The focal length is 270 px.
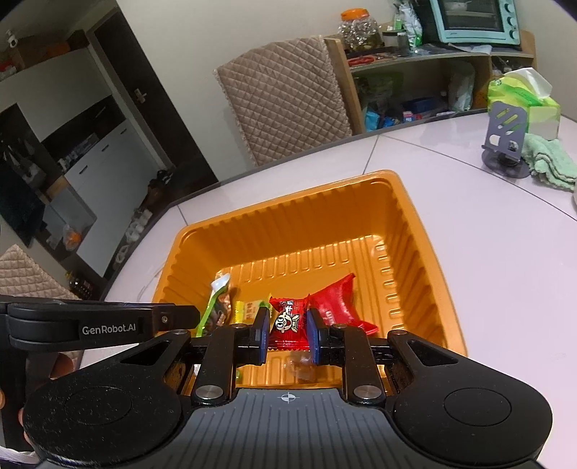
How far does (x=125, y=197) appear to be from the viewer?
221.6 cm

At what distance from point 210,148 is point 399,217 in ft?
4.27

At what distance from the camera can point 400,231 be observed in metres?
0.23

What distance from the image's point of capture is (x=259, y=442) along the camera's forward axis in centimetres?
4.2

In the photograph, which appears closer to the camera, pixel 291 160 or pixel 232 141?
pixel 291 160

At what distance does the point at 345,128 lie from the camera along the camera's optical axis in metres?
0.99

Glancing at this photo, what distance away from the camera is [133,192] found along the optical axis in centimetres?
235.1

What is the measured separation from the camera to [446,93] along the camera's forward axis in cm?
96.8

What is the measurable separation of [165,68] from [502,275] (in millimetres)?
1408

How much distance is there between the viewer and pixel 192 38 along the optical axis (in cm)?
87.3

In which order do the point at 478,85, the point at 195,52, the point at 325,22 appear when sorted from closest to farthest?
the point at 478,85 < the point at 325,22 < the point at 195,52

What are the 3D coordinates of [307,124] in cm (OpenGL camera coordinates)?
(7.5, 49.6, -98.9)

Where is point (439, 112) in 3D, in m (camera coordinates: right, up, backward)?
(0.661, 0.603, -0.938)

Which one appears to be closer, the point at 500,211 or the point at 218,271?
the point at 500,211

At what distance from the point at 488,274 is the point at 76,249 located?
90.12 inches

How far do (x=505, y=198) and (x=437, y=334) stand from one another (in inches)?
9.74

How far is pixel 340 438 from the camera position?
43 mm

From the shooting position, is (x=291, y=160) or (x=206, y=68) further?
(x=206, y=68)

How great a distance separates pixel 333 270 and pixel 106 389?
261mm

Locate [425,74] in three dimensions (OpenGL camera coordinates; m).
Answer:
(0.665, 0.850, -0.978)

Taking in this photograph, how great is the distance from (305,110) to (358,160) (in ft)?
2.16

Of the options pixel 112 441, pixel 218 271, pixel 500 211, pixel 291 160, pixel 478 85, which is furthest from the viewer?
pixel 478 85

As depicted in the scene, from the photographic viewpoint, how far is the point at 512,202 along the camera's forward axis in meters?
0.25
